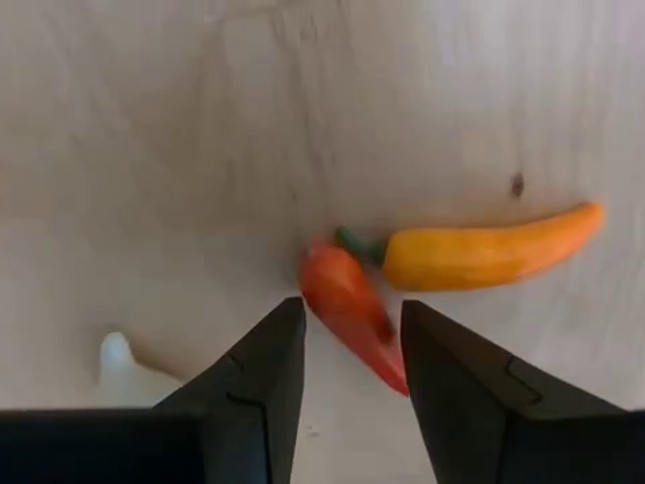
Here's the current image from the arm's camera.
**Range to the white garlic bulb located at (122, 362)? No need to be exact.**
The range from the camera to the white garlic bulb located at (122, 362) is 5 in.

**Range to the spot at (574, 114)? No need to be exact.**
The range from the camera to the spot at (574, 114) is 4 in.

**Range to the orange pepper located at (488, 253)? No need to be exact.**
The range from the camera to the orange pepper located at (488, 253) is 4 in.

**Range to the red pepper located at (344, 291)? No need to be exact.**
The range from the camera to the red pepper located at (344, 291) is 4 in.

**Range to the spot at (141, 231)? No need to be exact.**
The range from the camera to the spot at (141, 231) is 4 in.

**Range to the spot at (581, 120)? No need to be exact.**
The range from the camera to the spot at (581, 120) is 4 in.

